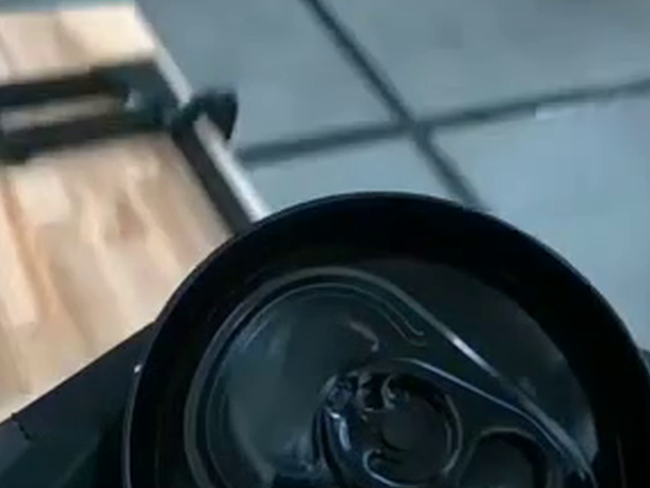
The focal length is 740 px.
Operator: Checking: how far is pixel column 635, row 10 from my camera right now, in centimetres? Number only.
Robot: 293.8
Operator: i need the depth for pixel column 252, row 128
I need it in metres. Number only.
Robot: 1.915
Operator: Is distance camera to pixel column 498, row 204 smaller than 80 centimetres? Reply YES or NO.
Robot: NO
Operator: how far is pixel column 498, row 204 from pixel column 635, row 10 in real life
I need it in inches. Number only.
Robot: 57.4
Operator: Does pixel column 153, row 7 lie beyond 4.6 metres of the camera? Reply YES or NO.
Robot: NO
